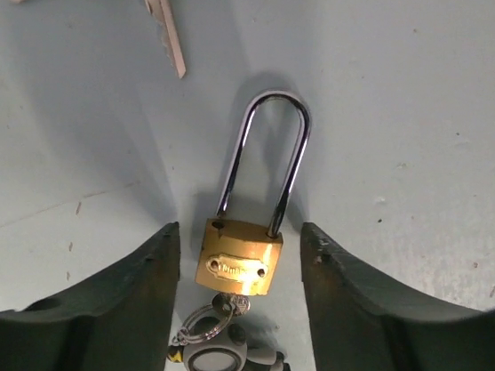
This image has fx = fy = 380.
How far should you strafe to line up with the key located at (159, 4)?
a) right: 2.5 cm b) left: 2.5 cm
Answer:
b)
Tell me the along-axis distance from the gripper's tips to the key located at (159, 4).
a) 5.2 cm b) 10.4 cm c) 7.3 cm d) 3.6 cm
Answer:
d)
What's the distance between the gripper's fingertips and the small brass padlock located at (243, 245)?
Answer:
1.5 cm
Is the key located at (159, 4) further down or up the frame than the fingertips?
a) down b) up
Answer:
b)
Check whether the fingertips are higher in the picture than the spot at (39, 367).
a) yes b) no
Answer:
a)
